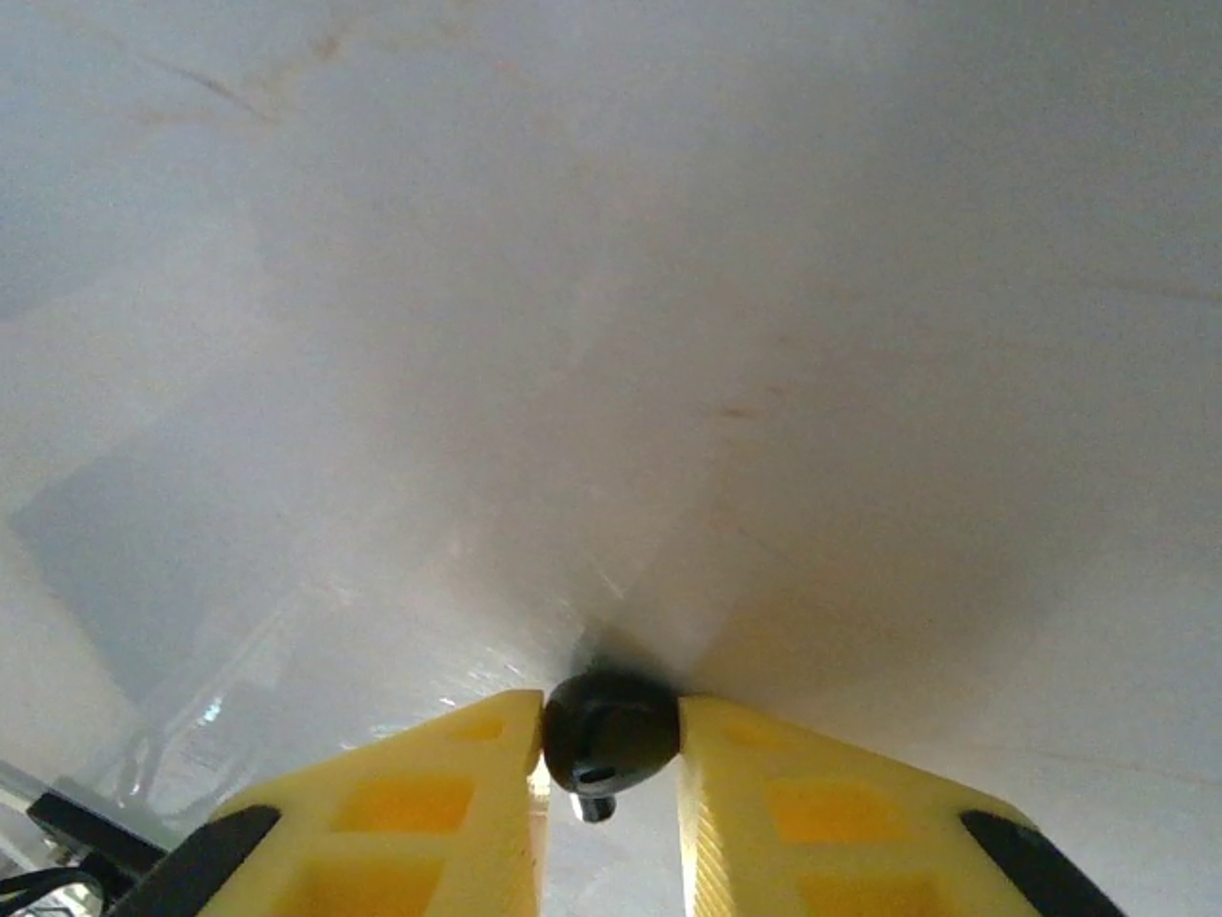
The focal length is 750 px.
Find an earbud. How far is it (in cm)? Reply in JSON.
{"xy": [608, 723], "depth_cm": 8.3}
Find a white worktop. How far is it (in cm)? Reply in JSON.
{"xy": [575, 287], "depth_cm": 5.9}
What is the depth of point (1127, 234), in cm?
4.3
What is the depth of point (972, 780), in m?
0.077
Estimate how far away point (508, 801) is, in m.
0.064
